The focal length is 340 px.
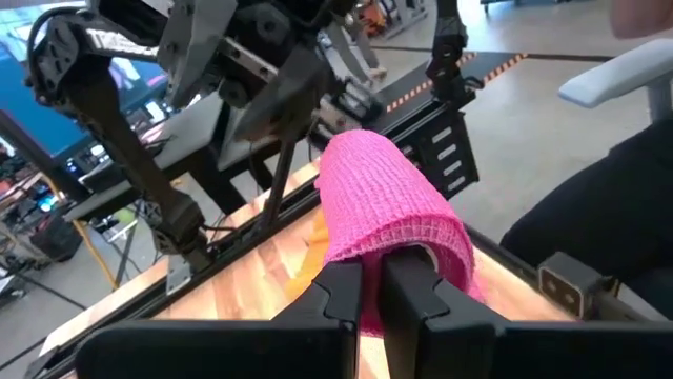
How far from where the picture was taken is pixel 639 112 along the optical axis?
5.421 ft

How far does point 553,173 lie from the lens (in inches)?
62.88

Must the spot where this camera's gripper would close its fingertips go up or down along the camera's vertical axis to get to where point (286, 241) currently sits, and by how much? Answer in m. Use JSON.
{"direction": "down", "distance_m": 0.072}

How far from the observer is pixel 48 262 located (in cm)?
365.1

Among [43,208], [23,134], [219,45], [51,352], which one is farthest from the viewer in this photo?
[43,208]

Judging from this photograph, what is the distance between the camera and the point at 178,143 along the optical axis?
3.344 ft

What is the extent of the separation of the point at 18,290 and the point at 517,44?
17.336ft

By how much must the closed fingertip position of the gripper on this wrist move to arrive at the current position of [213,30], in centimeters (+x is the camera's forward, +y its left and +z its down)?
(8.0, 8.0, -11.0)

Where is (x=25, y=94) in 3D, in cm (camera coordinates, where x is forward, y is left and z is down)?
(76.0, 70.7, -22.2)

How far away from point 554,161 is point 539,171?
9.0 centimetres

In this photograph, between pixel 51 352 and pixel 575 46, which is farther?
pixel 575 46

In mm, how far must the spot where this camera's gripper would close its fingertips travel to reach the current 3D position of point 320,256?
453

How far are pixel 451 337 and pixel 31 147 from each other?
1036mm

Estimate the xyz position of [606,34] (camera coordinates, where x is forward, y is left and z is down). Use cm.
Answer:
(232.9, -184.6, -109.6)

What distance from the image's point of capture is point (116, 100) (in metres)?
0.465

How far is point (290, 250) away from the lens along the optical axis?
1.993 feet

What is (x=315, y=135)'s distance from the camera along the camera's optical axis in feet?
0.814

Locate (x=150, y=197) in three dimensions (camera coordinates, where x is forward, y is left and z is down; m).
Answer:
(0.537, 0.298, 0.007)

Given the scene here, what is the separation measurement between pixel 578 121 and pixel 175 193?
2.002m

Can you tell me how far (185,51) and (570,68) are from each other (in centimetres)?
268.0

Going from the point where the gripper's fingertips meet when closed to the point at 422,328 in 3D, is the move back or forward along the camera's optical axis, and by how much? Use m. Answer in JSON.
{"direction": "back", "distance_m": 0.049}

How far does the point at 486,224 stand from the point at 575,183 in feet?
3.669

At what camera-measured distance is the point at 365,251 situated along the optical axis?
0.087 m

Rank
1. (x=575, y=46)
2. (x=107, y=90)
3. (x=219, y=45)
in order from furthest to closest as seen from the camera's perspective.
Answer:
(x=575, y=46) > (x=107, y=90) > (x=219, y=45)

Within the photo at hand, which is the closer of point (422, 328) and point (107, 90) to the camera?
point (422, 328)

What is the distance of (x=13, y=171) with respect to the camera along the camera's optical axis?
3610mm

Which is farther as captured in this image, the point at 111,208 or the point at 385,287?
the point at 111,208
